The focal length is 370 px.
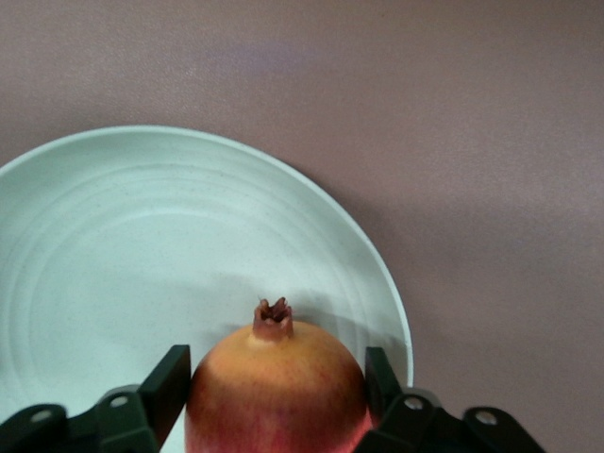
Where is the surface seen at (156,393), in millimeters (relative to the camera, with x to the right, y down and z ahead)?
(-49, 54, 119)

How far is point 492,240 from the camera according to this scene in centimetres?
17.6

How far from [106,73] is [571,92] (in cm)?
21.1

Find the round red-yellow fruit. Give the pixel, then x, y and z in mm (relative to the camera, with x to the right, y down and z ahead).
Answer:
(277, 392), at (-9, 56, 124)

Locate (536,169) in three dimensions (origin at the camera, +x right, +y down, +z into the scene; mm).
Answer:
(109, -27, 170)

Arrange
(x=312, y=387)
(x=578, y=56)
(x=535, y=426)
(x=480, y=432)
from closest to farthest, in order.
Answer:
1. (x=480, y=432)
2. (x=312, y=387)
3. (x=578, y=56)
4. (x=535, y=426)

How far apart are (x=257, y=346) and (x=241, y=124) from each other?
9.9 centimetres

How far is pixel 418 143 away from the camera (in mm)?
169

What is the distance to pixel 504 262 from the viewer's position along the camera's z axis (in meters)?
0.178

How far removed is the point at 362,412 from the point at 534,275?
11.3 cm

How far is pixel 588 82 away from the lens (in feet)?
0.533

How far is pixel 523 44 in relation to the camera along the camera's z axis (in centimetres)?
16.0

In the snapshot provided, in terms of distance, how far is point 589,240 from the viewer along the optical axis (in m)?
0.175

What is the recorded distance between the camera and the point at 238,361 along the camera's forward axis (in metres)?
0.134

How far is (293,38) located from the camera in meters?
0.161

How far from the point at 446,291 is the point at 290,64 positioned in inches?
5.18

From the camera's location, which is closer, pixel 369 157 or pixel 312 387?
pixel 312 387

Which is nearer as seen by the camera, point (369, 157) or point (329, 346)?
point (329, 346)
